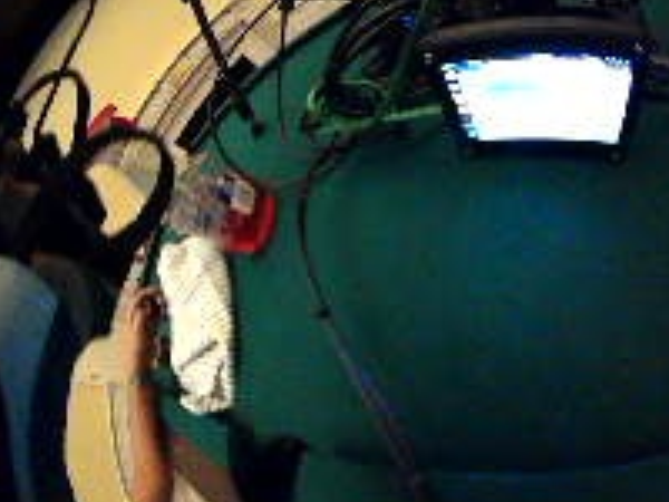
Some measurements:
1. Determine the distance from point (178,296) to point (530,403). (in centimeters) Tell me briefly.
That's roughly 44.4 centimetres.
2. Determine the distance from point (272,336) to point (456,289). (in centimeters) Tell me briefly.
That's roughly 21.1 centimetres.
3. Determine the distance from point (209,420) to point (580,379). (in centimeters) Tell me briefly.
That's roughly 38.5 centimetres.
4. What distance separates point (272,336) from the camera? (in centimeters) Tell me briefly.
It's roughly 28.3 centimetres from the lens.
5. Say the depth of point (476,185). (in centimeters) Tell me briefly.
I'd estimate 17.9 centimetres.
6. Depth ordering question: point (209,420) in front of point (530,403) relative to the camera?
Nope.
7. Along the viewing direction, how far away is point (456,289)? (in centimeters) Tell me briefly.
16.3 centimetres, roughly.
